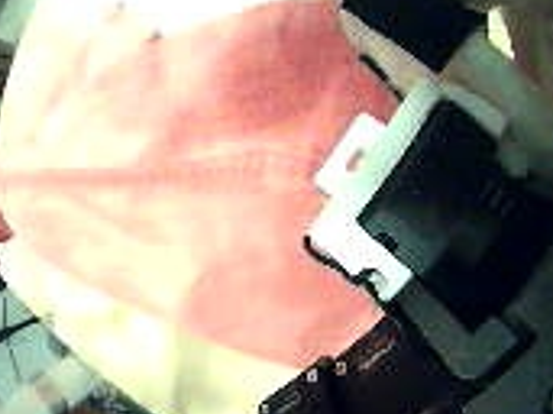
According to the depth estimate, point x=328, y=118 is 21cm from the camera.
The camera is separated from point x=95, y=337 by 31cm.
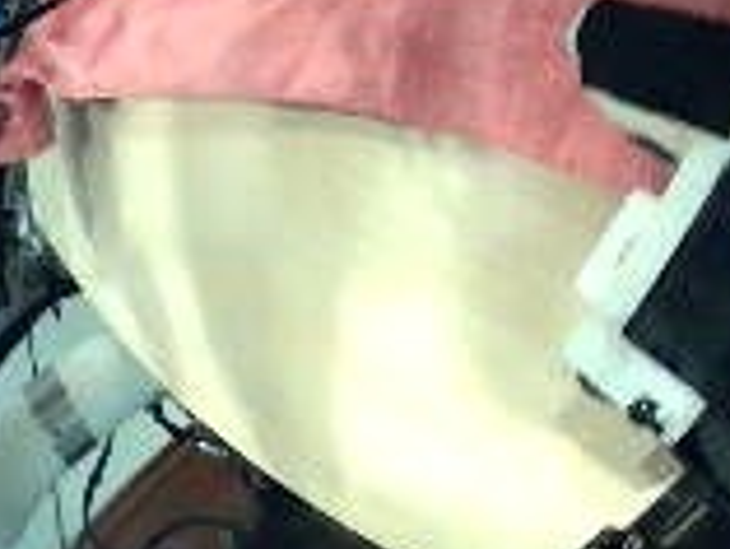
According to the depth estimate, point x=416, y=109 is 8cm from the camera.
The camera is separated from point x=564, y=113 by 6cm.
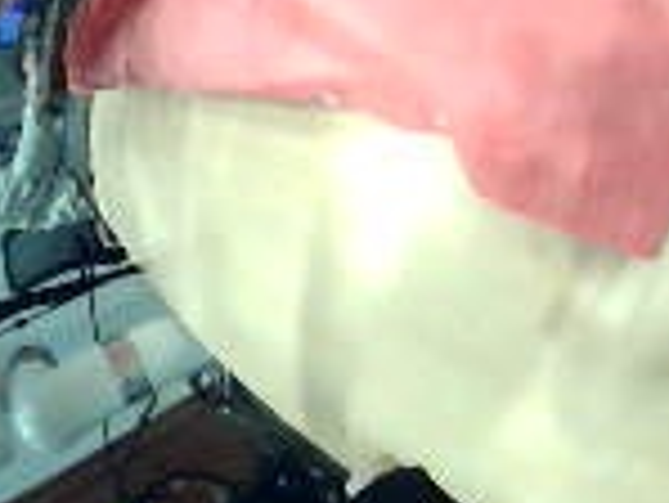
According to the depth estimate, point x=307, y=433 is 36cm from the camera.
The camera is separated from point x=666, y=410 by 12cm.
